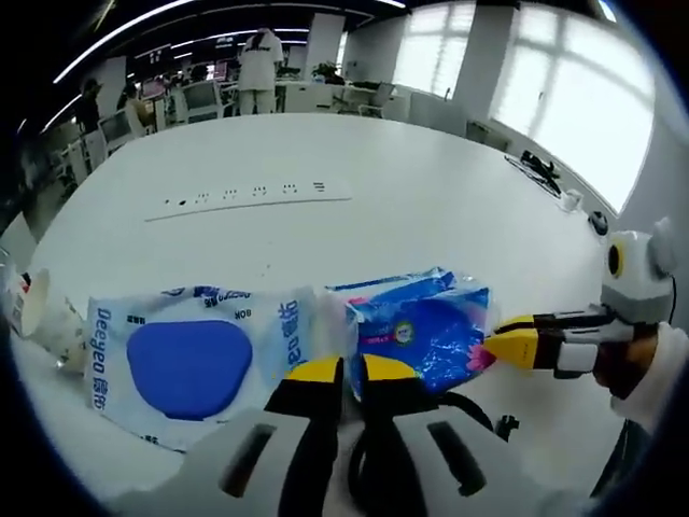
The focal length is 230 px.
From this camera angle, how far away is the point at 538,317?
0.467ft

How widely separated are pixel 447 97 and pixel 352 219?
3.21m

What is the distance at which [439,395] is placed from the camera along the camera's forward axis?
0.430 ft

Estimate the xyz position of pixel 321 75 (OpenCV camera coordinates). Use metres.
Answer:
(-0.425, -2.544, 2.443)

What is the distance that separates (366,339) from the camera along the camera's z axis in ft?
0.41

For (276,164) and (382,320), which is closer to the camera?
(382,320)

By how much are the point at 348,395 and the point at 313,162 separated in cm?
35.7

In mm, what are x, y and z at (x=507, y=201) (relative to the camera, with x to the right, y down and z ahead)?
(366, -127, 430)

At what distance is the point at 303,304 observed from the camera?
15.8 centimetres

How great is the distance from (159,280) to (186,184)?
19.3 cm

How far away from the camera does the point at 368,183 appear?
1.112ft

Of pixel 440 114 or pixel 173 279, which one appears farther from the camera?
pixel 440 114

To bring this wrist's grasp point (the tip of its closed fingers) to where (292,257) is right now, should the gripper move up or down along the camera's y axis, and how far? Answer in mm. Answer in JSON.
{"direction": "up", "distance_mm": 49}

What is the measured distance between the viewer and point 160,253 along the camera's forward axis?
7.16 inches

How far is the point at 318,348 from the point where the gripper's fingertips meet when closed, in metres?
0.04

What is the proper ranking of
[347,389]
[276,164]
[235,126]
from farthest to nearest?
[235,126] → [276,164] → [347,389]

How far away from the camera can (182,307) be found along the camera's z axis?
0.486ft

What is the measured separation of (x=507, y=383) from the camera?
0.14m

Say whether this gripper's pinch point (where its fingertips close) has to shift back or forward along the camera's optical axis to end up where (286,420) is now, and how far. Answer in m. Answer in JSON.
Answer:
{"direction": "back", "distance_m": 0.066}

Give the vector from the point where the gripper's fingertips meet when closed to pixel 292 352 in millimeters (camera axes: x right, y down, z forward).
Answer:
(-36, 12, 10)

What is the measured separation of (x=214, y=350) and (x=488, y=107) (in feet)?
9.51

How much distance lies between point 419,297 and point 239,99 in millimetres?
2670

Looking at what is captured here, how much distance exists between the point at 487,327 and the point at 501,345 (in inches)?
1.19

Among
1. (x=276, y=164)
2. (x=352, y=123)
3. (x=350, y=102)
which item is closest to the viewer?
(x=276, y=164)

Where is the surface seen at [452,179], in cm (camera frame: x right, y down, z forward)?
(21.7, -16.4, 43.2)

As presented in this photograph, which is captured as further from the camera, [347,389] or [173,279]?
[173,279]

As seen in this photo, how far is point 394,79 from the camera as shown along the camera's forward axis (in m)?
3.31
